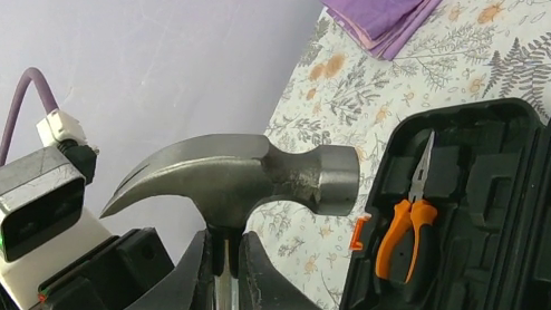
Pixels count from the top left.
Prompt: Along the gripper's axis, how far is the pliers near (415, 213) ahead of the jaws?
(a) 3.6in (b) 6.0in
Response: b

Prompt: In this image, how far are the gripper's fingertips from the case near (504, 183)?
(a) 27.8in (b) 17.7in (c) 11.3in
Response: c

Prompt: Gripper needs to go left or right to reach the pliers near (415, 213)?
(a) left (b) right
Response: b

